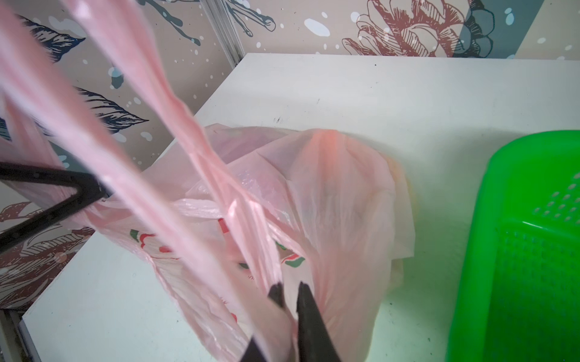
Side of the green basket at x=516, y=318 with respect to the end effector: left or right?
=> Right, as far as I can tell.
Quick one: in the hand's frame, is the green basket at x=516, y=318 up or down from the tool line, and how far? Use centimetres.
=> You'd move 11 centimetres down.
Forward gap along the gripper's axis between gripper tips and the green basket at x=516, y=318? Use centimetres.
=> I'd say 5 centimetres.
